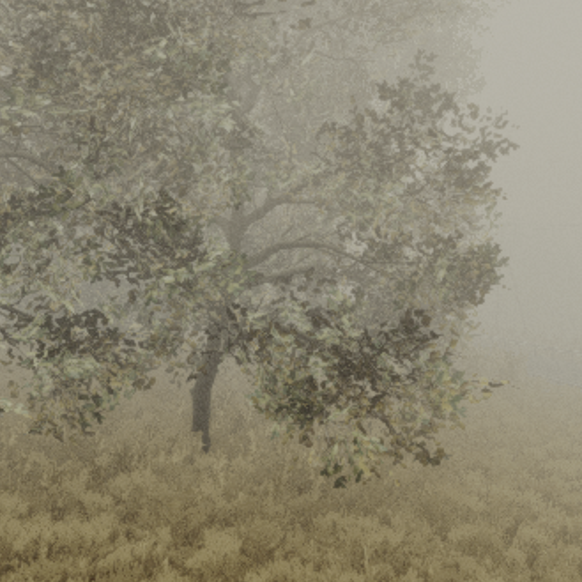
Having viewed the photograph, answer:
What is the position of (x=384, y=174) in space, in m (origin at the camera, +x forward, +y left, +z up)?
(10.99, -1.91, 2.38)

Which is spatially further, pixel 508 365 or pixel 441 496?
pixel 508 365

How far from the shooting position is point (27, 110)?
8.31 meters

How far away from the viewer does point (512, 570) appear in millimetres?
8717

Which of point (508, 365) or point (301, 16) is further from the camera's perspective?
point (508, 365)

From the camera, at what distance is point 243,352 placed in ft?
32.0

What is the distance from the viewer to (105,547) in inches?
327

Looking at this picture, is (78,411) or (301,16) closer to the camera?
(78,411)

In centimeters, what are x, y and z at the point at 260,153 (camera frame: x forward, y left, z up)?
(1227, 62, 310)

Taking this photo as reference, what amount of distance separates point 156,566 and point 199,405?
4976 millimetres

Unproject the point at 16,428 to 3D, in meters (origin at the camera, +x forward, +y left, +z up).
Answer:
(13.02, 5.72, -2.78)

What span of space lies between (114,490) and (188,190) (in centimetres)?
526

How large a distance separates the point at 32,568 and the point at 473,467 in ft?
30.2

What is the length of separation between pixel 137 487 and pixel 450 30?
1836 cm

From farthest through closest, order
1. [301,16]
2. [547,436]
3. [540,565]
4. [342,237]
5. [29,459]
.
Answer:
[547,436]
[301,16]
[342,237]
[29,459]
[540,565]

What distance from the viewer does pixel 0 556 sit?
8153mm

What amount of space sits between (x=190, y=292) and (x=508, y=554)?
276 inches

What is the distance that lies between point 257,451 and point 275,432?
268 centimetres

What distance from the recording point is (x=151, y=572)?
8425 millimetres

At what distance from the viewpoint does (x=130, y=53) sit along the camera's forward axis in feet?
24.9

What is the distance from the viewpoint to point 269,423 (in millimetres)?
15494

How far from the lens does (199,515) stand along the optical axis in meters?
9.14

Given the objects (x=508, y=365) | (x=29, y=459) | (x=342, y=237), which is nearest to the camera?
(x=29, y=459)
